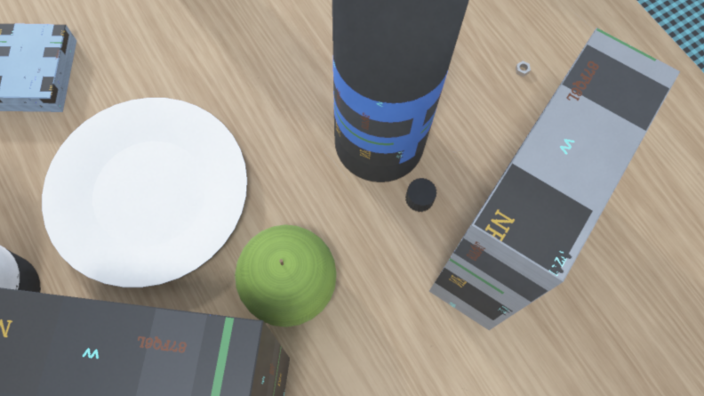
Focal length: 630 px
Question: Depth-wise, which is further back, the box at (556, 182) or the plate at (144, 192)?
Answer: The plate, I'd say.

Question: I'd like the distance from the camera to the cap at (420, 195). Answer in cm.
Answer: About 57.2 cm from the camera.

Question: Depth check: is the spot at (0, 308) in front of the spot at (164, 273) from the camera's point of view? (yes/no)
Answer: Yes.

Question: What's the distance to the spot at (346, 135) from the camera position (cm)?
Answer: That's 53.4 cm.

